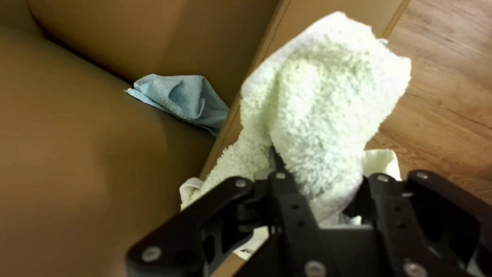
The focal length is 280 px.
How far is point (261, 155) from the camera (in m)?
0.15
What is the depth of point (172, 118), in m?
0.54
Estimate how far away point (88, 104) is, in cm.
44.5
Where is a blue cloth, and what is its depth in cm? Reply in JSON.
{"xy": [183, 95], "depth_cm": 52.7}
